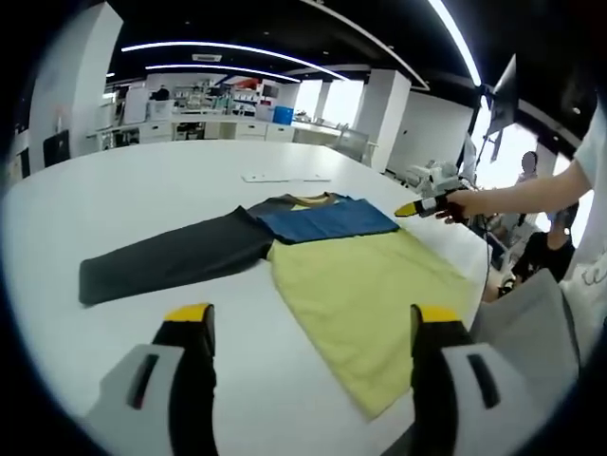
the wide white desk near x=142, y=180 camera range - 39 cm
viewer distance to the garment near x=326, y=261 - 30 cm
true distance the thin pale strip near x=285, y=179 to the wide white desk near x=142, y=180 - 43 cm
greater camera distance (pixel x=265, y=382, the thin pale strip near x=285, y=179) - The thin pale strip near x=285, y=179
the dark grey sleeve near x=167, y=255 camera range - 23 cm
